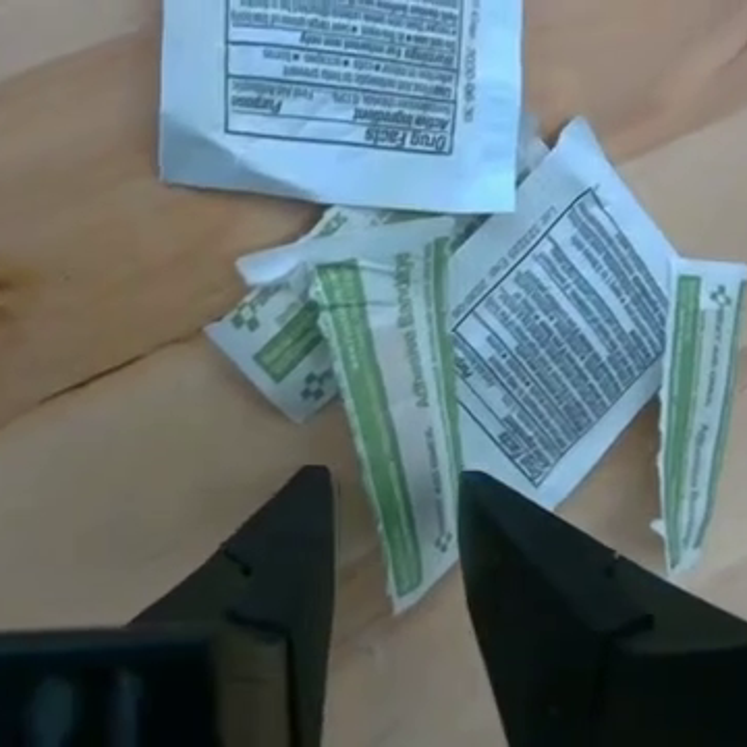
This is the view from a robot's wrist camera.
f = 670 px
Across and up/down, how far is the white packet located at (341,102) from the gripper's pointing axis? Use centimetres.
left by 1.1 centimetres, up by 6.0 centimetres
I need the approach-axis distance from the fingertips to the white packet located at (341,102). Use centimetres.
0.7 centimetres
